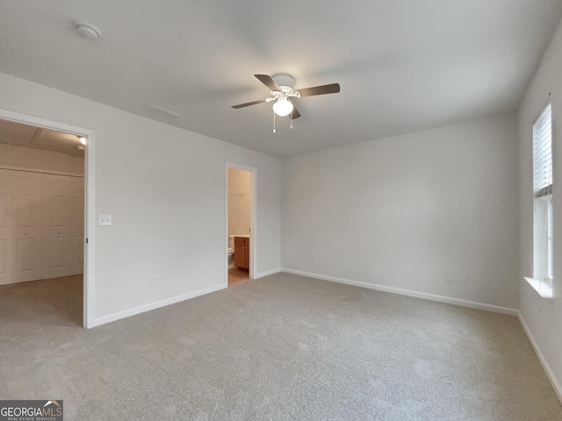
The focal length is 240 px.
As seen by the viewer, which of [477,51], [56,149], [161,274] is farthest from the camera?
[56,149]

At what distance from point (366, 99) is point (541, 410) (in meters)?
2.79

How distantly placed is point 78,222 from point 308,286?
499cm

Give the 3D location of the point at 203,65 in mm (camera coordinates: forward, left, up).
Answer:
(2018, 647, 1211)

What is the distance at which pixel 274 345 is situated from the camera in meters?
2.29

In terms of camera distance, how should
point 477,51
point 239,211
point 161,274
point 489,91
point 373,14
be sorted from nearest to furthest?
point 373,14 < point 477,51 < point 489,91 < point 161,274 < point 239,211

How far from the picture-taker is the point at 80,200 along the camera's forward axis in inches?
206

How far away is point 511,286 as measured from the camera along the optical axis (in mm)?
3006

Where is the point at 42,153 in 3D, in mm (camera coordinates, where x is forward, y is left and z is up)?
(4742, 4668, 1109)

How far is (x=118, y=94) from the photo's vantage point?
2525 millimetres

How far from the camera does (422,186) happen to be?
3604 millimetres

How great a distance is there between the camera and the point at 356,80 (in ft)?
7.34

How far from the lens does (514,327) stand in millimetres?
2637

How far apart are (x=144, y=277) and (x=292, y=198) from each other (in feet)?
9.97

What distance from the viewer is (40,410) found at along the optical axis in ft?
5.04

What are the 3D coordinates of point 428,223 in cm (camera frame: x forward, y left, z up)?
(356, -216, -19)

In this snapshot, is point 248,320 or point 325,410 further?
point 248,320

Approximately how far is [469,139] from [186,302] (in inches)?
176

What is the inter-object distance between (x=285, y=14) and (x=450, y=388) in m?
2.76

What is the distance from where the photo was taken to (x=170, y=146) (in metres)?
3.41

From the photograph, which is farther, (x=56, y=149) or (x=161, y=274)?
(x=56, y=149)

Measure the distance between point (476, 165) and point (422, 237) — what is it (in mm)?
1174

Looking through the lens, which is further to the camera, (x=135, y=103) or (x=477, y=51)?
(x=135, y=103)
